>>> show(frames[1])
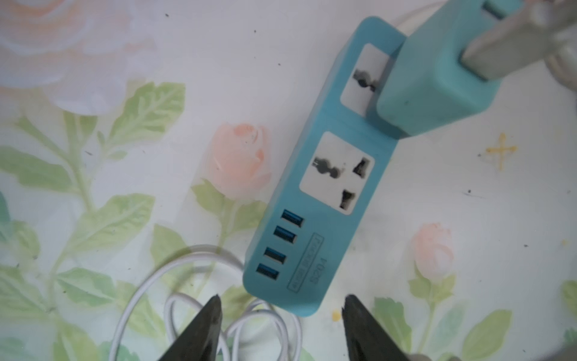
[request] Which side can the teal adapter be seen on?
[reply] right
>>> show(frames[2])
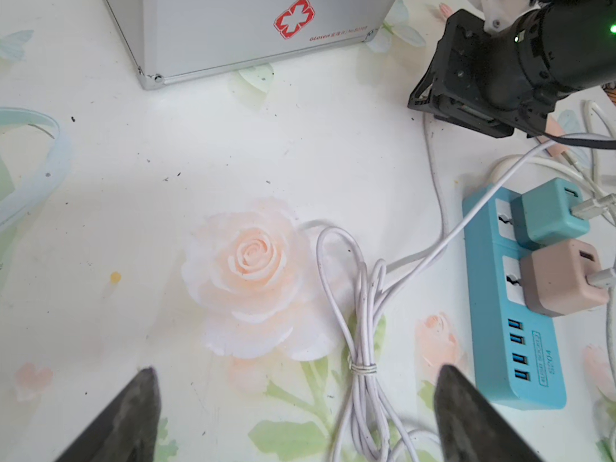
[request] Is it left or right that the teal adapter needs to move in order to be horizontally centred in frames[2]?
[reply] left
